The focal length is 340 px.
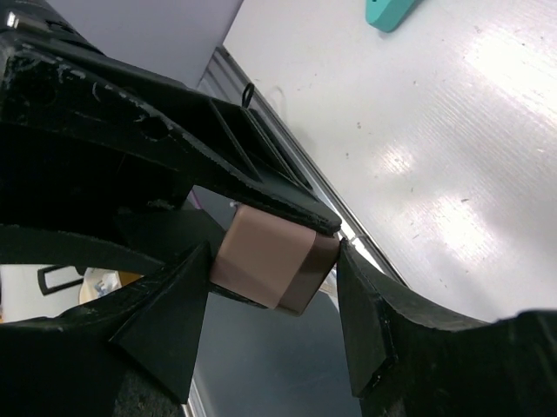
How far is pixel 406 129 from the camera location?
0.400 metres

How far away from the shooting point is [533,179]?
12.17 inches

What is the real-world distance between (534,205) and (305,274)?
277mm

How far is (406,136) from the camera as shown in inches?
15.71

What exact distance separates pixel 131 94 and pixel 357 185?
359 millimetres

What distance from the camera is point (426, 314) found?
7.2 centimetres

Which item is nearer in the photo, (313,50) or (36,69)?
(36,69)

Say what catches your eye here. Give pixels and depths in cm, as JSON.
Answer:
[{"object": "teal block", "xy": [387, 13], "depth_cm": 39.5}, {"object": "brown block", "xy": [265, 255], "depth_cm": 13.6}]

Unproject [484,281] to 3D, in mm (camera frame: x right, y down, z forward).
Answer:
(196, 73, 334)

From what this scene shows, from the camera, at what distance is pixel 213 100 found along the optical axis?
6.02 inches

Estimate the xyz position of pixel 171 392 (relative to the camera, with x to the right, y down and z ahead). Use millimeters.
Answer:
(-32, 52, 95)

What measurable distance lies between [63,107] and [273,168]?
8.5cm

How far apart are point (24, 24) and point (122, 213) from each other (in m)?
0.084

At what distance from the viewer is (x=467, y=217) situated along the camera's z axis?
1.140ft

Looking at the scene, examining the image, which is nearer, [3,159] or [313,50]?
[3,159]

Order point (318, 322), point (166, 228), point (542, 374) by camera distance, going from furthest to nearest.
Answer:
point (318, 322), point (166, 228), point (542, 374)

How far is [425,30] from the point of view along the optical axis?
388 mm

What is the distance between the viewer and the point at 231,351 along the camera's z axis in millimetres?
618
